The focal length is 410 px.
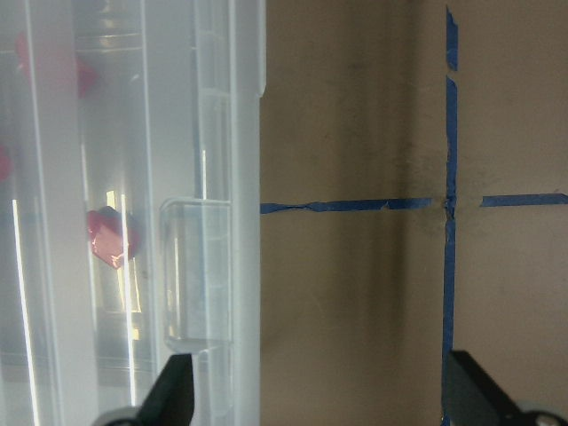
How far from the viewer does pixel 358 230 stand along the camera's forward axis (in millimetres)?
397

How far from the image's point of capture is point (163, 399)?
11.4 cm

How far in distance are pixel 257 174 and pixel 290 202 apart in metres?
0.180

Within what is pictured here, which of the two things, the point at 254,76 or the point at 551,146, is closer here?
the point at 254,76

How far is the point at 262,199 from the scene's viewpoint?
15.68 inches

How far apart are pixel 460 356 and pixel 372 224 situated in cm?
26.1

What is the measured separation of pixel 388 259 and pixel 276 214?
0.117 meters

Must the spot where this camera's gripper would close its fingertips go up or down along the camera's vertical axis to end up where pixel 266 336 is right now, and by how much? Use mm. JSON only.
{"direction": "down", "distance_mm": 69}

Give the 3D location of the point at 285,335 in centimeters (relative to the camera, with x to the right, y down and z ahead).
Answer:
(-0.4, 12.8, 41.8)

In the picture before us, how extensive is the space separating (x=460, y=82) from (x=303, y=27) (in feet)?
0.493

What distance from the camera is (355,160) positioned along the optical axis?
38.7 cm

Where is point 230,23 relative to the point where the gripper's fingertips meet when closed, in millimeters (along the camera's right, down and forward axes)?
(-41, -155, 48)

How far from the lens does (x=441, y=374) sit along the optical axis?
41.4 cm

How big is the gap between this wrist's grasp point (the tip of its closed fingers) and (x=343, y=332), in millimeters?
265

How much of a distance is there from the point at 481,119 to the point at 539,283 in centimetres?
16.8

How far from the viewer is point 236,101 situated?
0.212m

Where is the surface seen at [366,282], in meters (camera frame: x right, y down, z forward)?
(0.076, 0.071, 0.404)

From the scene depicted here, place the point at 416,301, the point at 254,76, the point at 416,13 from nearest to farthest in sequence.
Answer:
the point at 254,76
the point at 416,13
the point at 416,301

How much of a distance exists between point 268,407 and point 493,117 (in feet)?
1.192

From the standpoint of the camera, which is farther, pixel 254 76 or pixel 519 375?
pixel 519 375

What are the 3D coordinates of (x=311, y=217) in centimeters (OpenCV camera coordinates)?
(2.1, 0.7, 39.8)

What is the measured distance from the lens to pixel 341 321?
412 mm

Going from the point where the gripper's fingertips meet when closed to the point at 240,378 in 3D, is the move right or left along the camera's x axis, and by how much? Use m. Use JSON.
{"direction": "left", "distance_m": 0.038}

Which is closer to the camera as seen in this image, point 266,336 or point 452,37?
point 452,37

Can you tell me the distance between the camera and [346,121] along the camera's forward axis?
0.382m

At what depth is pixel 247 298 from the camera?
226 mm

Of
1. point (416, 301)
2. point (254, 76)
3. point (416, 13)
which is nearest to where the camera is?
point (254, 76)
